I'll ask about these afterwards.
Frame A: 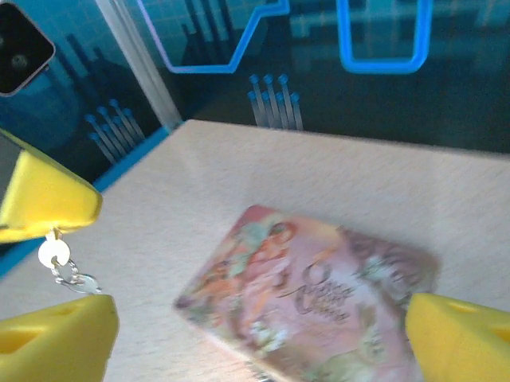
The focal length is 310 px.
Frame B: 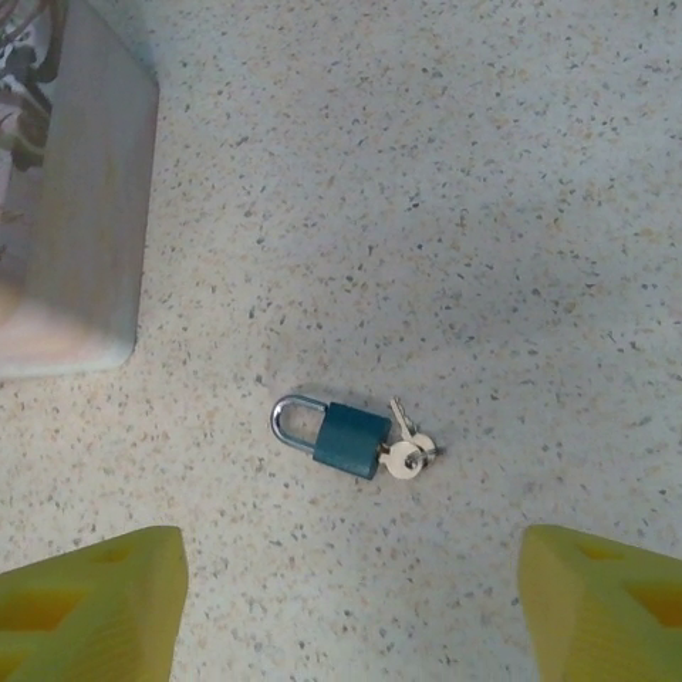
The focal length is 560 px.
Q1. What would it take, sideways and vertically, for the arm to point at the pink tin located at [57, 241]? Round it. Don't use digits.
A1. Five inches to the left, zero inches up

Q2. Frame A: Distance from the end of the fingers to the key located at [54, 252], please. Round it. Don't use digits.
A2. Five inches

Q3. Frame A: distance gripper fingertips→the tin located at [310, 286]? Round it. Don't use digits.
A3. Ten inches

